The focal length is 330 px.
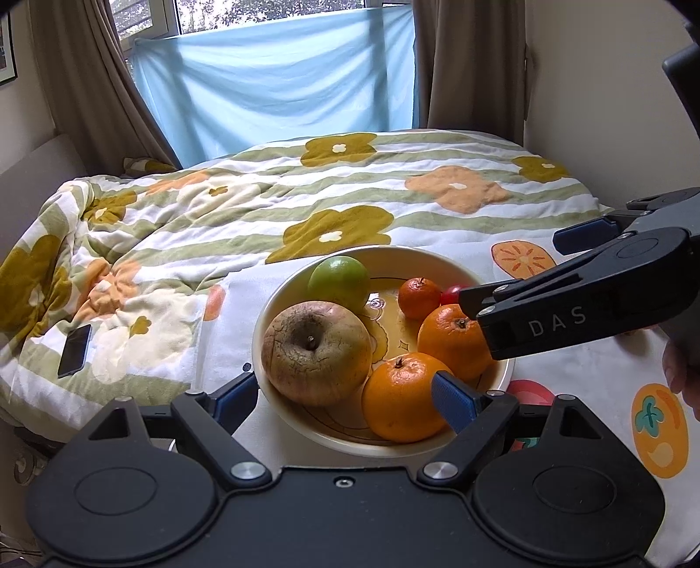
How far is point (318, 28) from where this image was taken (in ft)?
3.375

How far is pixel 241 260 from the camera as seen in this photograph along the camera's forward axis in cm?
67.8

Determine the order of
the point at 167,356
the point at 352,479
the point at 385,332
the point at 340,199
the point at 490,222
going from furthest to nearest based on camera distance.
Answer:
the point at 340,199, the point at 490,222, the point at 167,356, the point at 385,332, the point at 352,479

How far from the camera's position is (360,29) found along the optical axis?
105.1 cm

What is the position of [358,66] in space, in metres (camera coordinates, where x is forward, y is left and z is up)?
(1.182, -0.066, 1.066)

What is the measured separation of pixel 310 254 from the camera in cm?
65.0

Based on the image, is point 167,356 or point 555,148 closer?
point 167,356

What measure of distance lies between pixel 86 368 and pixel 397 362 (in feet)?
1.996

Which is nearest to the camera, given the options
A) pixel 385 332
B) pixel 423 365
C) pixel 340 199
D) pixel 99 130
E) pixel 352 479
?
pixel 352 479

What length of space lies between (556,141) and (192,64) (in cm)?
160.2

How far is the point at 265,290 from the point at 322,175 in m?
0.707

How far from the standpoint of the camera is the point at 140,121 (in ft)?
3.561

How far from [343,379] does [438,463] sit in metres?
0.127

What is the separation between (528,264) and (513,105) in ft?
4.318

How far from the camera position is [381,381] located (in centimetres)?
18.6

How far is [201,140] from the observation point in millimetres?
1304

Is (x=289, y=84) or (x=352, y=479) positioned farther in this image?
(x=289, y=84)

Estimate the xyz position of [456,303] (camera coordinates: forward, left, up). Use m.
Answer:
(0.247, -0.089, 0.000)

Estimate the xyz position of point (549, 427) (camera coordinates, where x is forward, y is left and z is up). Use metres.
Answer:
(0.071, -0.055, -0.034)

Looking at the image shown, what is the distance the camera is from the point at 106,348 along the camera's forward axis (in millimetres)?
518

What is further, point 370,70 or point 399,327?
point 370,70

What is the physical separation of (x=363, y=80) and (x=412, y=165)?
2.220ft

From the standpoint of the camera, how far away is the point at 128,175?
122.1cm
